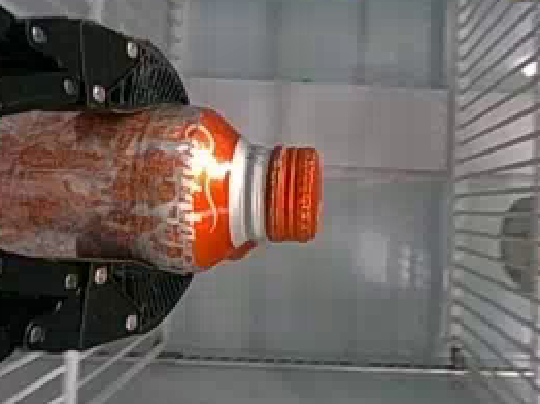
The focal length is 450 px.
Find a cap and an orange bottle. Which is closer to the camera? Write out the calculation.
Cap: at (295, 163), depth ~ 17.3 cm
Orange bottle: at (145, 186), depth ~ 14.7 cm
Depths: 14.7 < 17.3
Closer to the camera: orange bottle
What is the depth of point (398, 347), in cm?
45.3
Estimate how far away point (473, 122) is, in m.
0.442
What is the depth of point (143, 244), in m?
0.151
